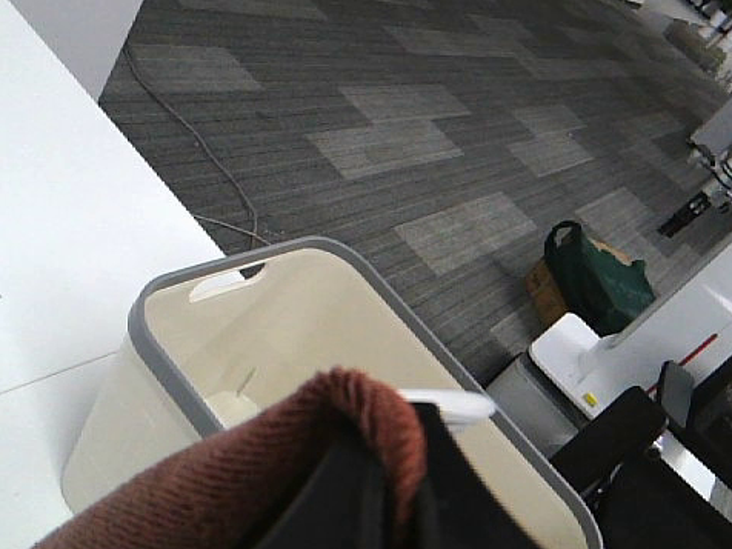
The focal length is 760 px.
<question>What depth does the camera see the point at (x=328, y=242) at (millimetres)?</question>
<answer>690 mm.</answer>
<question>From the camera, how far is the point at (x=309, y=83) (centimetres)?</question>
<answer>Roughly 316.6 cm.</answer>
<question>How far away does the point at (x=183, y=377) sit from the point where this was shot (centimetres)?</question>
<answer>I'd estimate 49.3 cm.</answer>
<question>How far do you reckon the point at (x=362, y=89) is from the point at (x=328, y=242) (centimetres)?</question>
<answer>I'd say 283.6 cm.</answer>
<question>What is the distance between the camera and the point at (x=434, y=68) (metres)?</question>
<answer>I'd estimate 4.100 m.</answer>
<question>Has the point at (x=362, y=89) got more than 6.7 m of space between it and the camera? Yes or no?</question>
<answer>no</answer>
